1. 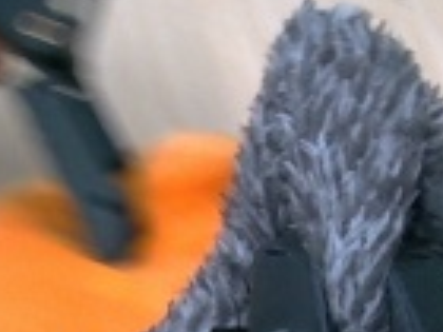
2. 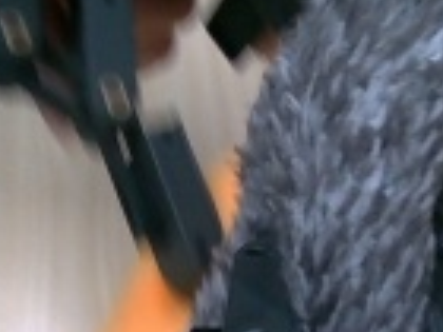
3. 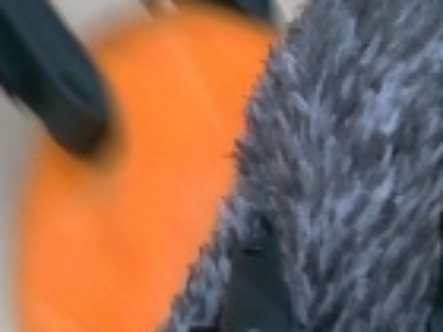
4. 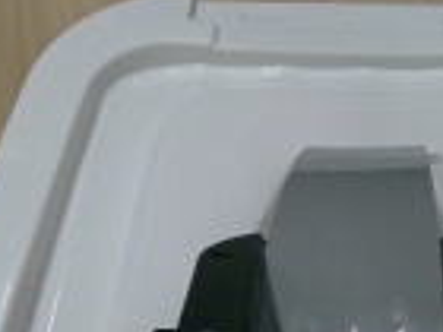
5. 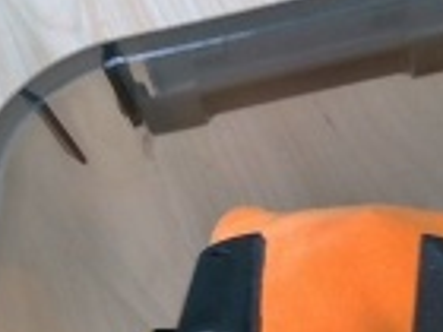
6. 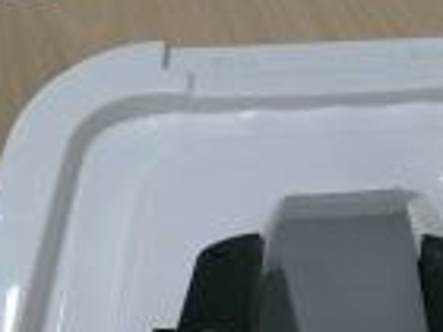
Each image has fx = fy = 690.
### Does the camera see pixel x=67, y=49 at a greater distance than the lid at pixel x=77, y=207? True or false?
true

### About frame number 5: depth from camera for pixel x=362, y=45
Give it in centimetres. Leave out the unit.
18.1

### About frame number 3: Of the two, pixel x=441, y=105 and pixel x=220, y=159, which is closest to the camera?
pixel x=441, y=105

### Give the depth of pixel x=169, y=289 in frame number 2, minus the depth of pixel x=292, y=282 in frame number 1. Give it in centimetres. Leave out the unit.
5.4

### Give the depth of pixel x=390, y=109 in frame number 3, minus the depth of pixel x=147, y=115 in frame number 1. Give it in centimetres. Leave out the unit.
-21.9

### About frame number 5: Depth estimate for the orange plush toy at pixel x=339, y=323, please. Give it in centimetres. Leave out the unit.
13.8

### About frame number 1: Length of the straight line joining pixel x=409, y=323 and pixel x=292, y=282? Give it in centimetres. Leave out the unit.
1.6

